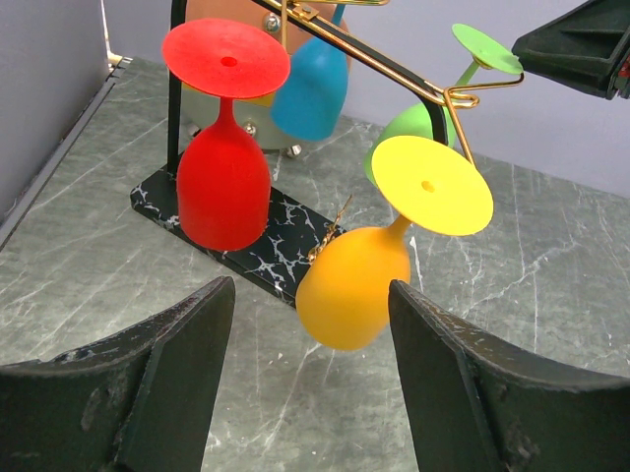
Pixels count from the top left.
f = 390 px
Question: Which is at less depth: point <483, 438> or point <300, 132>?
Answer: point <483, 438>

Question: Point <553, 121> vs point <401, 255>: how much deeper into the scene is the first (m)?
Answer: 0.476

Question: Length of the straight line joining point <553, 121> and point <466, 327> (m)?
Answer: 0.816

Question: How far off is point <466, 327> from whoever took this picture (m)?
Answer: 0.097

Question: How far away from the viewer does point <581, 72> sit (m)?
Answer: 0.306

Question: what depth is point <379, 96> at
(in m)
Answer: 0.721

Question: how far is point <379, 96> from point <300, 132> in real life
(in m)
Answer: 0.340

